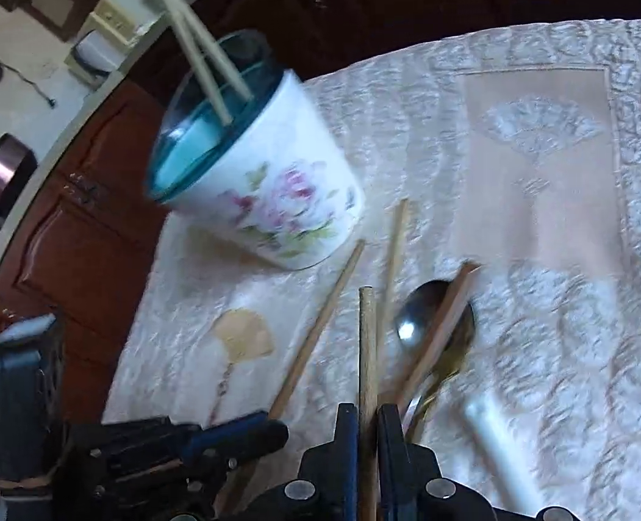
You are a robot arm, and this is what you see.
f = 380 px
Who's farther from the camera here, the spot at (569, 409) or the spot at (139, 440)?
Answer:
spot at (139, 440)
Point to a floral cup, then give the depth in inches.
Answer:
(282, 193), 8 inches
